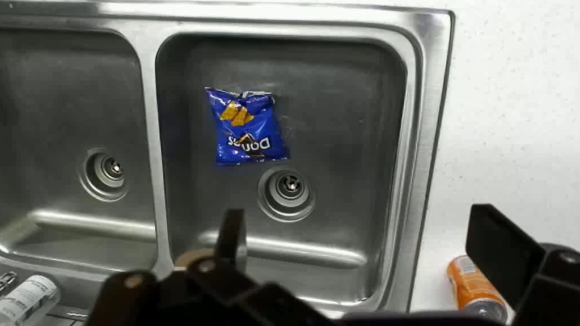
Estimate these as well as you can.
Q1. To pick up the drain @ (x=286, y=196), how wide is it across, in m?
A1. 0.108 meters wide.

